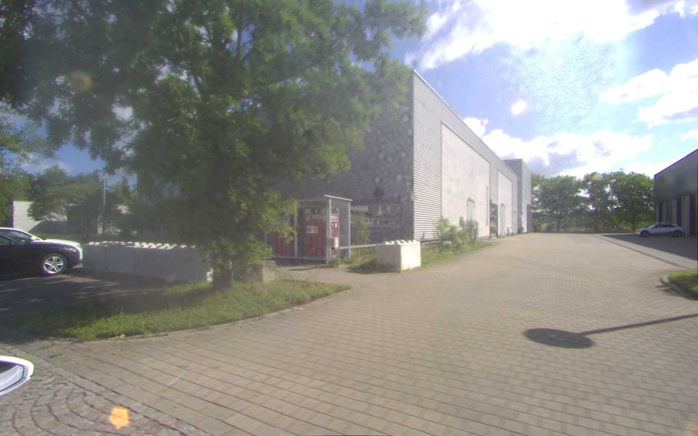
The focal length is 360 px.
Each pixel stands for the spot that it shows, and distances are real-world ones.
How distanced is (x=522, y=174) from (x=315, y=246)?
56.4 metres

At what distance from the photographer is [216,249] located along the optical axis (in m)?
6.47

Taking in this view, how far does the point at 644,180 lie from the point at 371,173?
79329 mm

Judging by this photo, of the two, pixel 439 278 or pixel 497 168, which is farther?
pixel 497 168

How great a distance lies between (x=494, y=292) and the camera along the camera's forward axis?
760cm

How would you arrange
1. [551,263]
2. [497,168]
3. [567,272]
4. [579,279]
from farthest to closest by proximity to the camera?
1. [497,168]
2. [551,263]
3. [567,272]
4. [579,279]

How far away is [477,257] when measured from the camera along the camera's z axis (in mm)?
14915

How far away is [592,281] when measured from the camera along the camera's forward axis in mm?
9077

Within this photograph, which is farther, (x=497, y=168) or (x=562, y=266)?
(x=497, y=168)

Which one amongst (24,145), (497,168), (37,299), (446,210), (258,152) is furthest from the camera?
(24,145)

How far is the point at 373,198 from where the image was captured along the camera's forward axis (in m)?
18.7

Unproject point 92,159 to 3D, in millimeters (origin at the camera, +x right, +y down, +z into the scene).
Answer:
(-5205, -1279, 7245)

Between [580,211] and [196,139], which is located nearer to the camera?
[196,139]

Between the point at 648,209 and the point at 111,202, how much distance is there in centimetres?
8781

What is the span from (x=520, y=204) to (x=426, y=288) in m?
58.5

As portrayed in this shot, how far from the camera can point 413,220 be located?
17.6 meters

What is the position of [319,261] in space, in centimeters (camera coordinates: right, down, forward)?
(-112, 132, 1332)

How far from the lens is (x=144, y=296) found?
7068 mm

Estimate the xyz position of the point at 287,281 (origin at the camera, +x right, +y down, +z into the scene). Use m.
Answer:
(-1.52, 1.34, 8.76)

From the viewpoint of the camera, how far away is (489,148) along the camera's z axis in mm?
34891

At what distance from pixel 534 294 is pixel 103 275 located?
37.6 feet

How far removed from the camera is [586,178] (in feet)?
255

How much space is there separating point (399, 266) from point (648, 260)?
1178 cm
